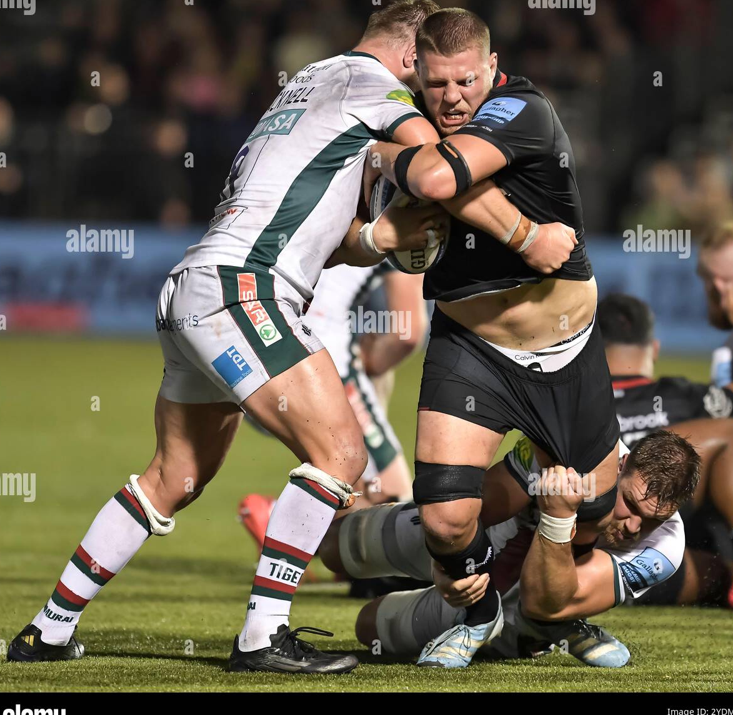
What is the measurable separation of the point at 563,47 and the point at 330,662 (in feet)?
50.0

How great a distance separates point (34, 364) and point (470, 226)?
38.9ft

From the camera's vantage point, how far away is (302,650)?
4.62 metres

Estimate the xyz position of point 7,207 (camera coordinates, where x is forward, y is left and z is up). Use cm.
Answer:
(1845, 480, 202)

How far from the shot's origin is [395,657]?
5050mm

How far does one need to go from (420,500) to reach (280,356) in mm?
696

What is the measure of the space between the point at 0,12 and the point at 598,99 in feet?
33.2

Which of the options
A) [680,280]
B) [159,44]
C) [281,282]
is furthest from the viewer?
[159,44]

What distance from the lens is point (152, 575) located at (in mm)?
7017

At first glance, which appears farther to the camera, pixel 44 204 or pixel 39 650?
pixel 44 204

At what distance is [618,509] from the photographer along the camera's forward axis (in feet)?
16.5

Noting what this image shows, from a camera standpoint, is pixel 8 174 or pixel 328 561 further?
pixel 8 174

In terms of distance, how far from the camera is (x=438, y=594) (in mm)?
4978

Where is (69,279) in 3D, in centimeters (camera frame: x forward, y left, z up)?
(1823, 393, 103)

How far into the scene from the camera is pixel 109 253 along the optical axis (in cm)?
1823

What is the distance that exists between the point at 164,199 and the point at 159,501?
1359 cm

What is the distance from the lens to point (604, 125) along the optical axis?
1773 cm

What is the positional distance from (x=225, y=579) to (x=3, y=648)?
1.98m

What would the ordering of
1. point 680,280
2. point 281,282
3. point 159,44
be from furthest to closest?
point 159,44 → point 680,280 → point 281,282

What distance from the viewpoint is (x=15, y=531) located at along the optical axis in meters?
7.99

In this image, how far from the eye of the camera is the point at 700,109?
18.0 meters

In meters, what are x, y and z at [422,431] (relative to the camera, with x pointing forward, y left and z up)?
(4.81, -0.19, -0.26)

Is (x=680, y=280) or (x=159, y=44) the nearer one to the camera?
(x=680, y=280)
